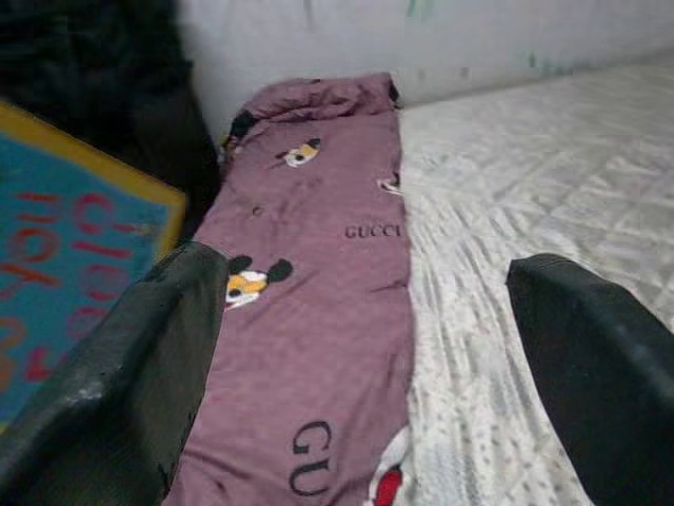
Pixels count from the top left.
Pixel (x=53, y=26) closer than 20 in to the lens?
no

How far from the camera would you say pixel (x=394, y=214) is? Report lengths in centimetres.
77.0

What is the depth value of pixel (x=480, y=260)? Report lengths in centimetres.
65.8

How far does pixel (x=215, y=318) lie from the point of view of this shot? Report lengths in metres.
0.095

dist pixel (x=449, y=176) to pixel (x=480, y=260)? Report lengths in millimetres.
285

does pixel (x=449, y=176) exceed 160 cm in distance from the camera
no

